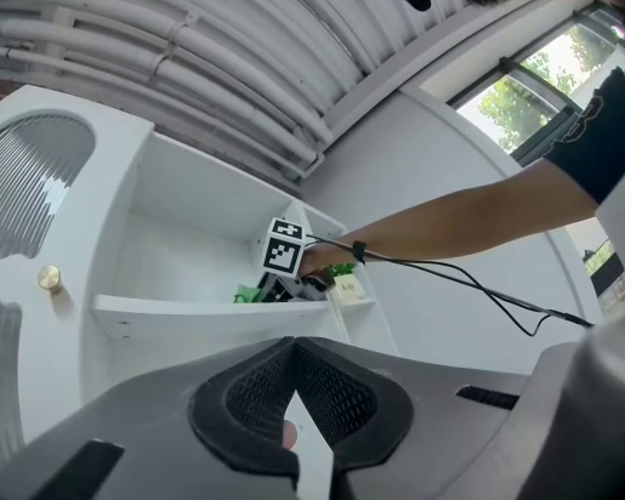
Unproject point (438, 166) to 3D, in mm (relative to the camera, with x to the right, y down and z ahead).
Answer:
(685, -436, 852)

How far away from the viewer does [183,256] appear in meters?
0.417

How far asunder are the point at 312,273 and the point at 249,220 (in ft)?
0.984

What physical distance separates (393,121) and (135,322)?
4.868 ft

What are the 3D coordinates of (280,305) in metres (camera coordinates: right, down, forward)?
(-0.050, 0.091, 0.290)

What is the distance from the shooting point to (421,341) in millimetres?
776

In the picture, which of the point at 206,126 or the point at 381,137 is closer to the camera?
the point at 206,126

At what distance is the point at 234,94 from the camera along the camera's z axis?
85.2 centimetres

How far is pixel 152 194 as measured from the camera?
329 mm

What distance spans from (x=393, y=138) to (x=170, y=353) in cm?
142.8

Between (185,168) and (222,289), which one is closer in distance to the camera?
(185,168)

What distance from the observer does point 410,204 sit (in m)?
0.929

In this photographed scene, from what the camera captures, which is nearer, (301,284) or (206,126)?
(301,284)

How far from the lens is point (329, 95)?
1.121 m

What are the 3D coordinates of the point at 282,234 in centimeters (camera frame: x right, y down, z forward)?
(-4.8, -2.4, 28.5)

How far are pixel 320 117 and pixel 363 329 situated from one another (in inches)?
57.08

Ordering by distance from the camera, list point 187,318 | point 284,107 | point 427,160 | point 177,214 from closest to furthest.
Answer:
1. point 187,318
2. point 177,214
3. point 284,107
4. point 427,160

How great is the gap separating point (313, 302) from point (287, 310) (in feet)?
0.270

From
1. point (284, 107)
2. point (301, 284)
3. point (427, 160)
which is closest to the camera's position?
point (301, 284)

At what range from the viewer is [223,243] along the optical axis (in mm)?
544

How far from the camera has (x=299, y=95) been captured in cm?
106.1

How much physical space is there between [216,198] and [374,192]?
3.019 ft

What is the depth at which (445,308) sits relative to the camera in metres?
0.748
